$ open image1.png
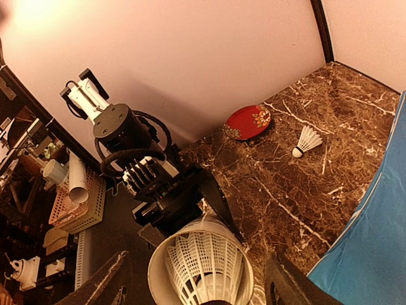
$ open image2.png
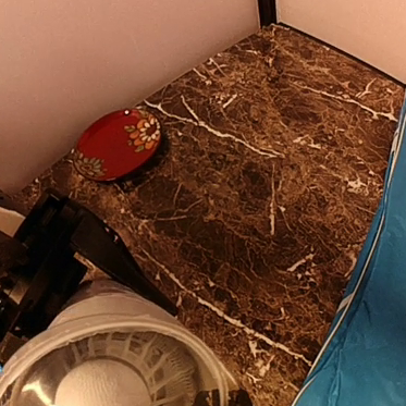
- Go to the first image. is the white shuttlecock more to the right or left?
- right
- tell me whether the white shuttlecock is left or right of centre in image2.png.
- left
